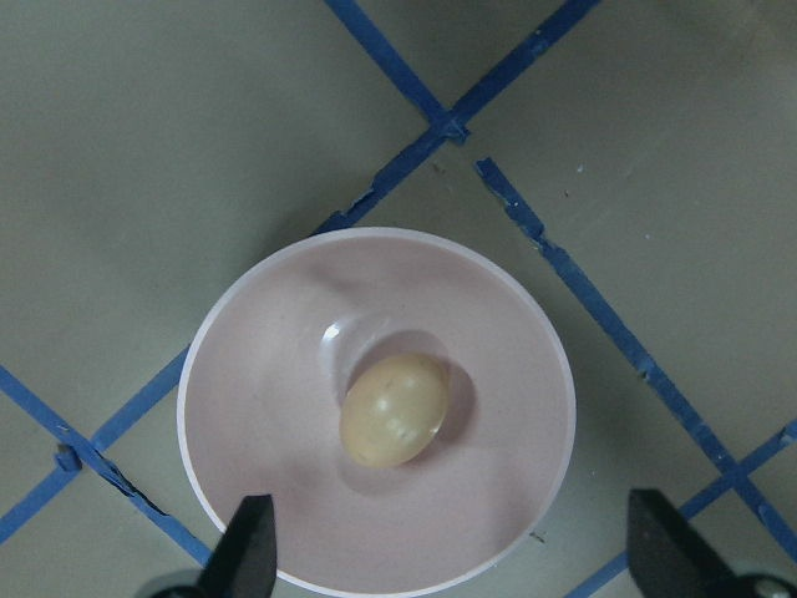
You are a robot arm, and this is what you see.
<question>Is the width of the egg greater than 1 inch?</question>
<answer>Yes.</answer>
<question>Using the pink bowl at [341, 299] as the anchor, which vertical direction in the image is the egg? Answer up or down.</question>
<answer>Down.</answer>
